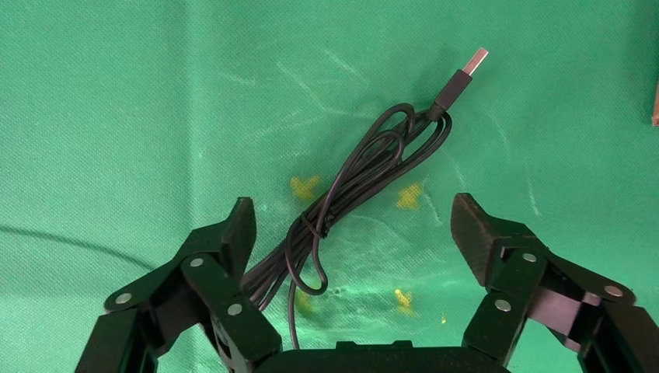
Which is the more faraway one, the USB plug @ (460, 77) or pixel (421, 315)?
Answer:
Pixel (421, 315).
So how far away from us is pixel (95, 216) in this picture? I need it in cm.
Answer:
About 16.6 cm.
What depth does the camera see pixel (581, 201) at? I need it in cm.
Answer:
About 18.6 cm.
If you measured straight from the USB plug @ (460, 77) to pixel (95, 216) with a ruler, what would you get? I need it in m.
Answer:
About 0.188 m.
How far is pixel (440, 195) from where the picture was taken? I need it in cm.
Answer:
About 18.0 cm.
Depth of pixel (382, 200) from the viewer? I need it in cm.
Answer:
About 17.8 cm.
